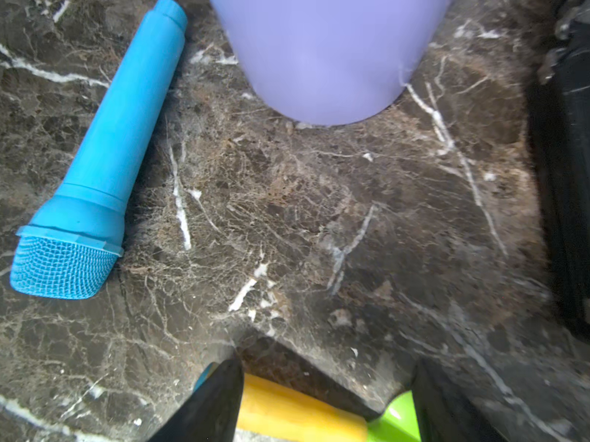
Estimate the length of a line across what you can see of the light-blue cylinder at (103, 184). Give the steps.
True size ≈ 19.6 cm
Endpoints: (38, 295), (180, 54)
Apparent size = √((180 − 38)² + (295 − 54)²) = 280 px
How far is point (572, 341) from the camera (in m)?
0.176
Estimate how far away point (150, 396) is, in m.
0.163
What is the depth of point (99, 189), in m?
0.160
